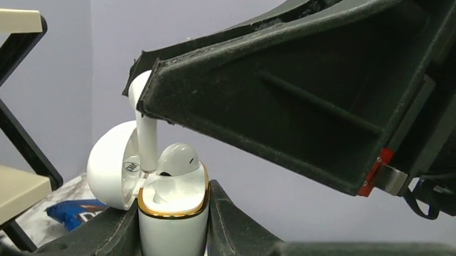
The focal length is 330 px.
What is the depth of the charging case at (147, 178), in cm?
10.6
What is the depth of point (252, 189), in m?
0.769
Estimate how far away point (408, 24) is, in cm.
10.6
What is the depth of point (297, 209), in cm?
73.9
